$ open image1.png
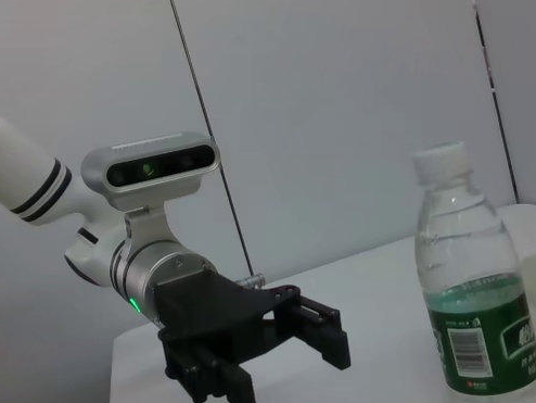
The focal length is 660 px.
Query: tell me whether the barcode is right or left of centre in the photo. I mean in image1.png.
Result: Right
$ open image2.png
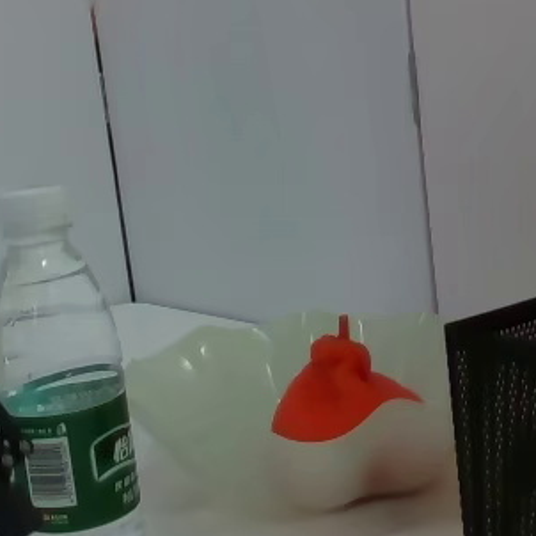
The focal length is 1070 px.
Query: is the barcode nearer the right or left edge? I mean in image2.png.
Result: Left
